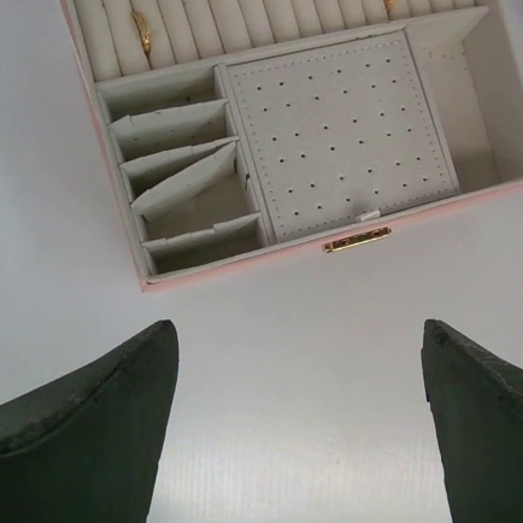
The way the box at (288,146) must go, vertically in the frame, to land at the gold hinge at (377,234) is down.
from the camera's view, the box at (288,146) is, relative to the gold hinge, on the left.
